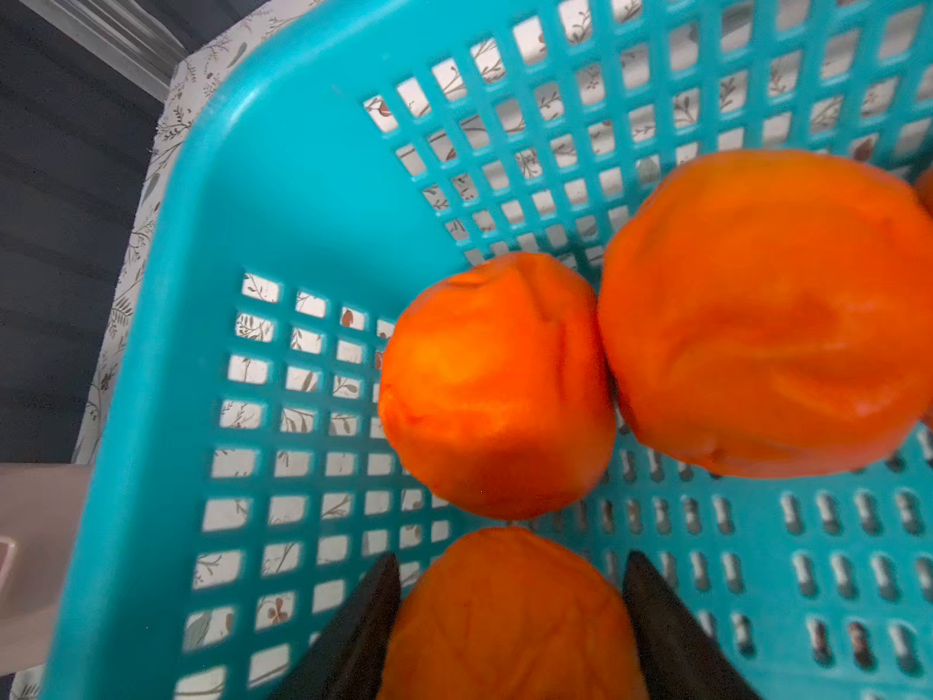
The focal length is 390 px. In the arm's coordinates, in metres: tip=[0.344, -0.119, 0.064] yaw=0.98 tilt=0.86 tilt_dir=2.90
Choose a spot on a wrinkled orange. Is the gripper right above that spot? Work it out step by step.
Wrinkled orange: at (510, 631)
Spot straight below the gripper: (509, 571)
Offset right in the picture ≈ 0.011 m
Offset up in the picture ≈ -0.005 m
Picture right, in the arm's axes = (cos(yaw), sin(yaw)) = (cos(0.98), sin(0.98)) = (0.557, 0.830)
Picture up, in the arm's axes = (-sin(yaw), cos(yaw)) = (-0.830, 0.557)
Move = offset right * picture right + offset up * picture up = 0.011 * (0.557, 0.830) + (-0.005) * (-0.830, 0.557) = (0.010, 0.006) m
Target = tip + move = (0.344, -0.119) + (0.010, 0.006) = (0.354, -0.113) m
Distance to move = sqrt(0.010^2 + 0.006^2) = 0.012 m
Lined up (within 0.02 m)? 0.012 < 0.02, so yes
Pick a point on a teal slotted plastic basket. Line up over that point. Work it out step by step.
Teal slotted plastic basket: at (148, 363)
Spot straight below the gripper: (509, 571)
Offset right in the picture ≈ -0.059 m
Offset up in the picture ≈ 0.041 m
Picture right, in the arm's axes = (cos(yaw), sin(yaw)) = (cos(0.98), sin(0.98)) = (0.557, 0.830)
Picture up, in the arm's axes = (-sin(yaw), cos(yaw)) = (-0.830, 0.557)
Move = offset right * picture right + offset up * picture up = -0.059 * (0.557, 0.830) + 0.041 * (-0.830, 0.557) = (-0.067, -0.026) m
Target = tip + move = (0.344, -0.119) + (-0.067, -0.026) = (0.277, -0.145) m
Distance to move = sqrt((-0.067)^2 + (-0.026)^2) = 0.072 m
Already lined up (within 0.02 m)? 0.072 >= 0.02, so no
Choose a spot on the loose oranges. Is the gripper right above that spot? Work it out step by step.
Loose oranges: at (784, 316)
Spot straight below the gripper: (509, 571)
Offset right in the picture ≈ 0.060 m
Offset up in the picture ≈ 0.043 m
Picture right, in the arm's axes = (cos(yaw), sin(yaw)) = (cos(0.98), sin(0.98)) = (0.557, 0.830)
Picture up, in the arm's axes = (-sin(yaw), cos(yaw)) = (-0.830, 0.557)
Move = offset right * picture right + offset up * picture up = 0.060 * (0.557, 0.830) + 0.043 * (-0.830, 0.557) = (-0.002, 0.074) m
Target = tip + move = (0.344, -0.119) + (-0.002, 0.074) = (0.342, -0.045) m
Distance to move = sqrt((-0.002)^2 + 0.074^2) = 0.074 m
Lined up (within 0.02 m)? 0.074 >= 0.02, so no
